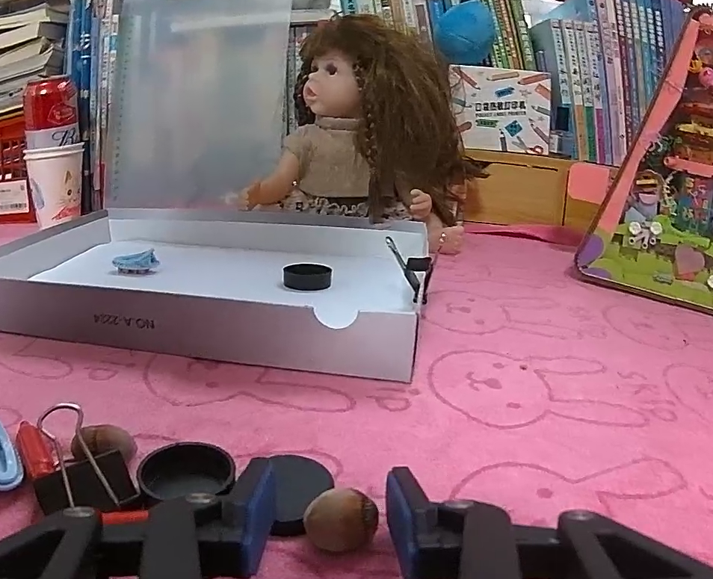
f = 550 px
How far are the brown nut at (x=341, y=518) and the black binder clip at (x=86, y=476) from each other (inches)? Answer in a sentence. That's roughly 3.3 inches.
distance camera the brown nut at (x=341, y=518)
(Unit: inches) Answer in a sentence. That's 6.0 inches.
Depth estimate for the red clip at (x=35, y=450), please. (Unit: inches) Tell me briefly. Estimated at 6.8 inches.
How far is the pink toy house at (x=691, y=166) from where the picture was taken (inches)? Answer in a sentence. The camera is 15.2 inches from the pink toy house at (x=691, y=166).
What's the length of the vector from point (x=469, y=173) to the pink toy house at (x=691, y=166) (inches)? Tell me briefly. 8.9 inches or so.
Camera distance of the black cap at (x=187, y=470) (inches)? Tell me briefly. Estimated at 7.0 inches.
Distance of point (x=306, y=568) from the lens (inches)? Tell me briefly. Somewhere near 5.8 inches.
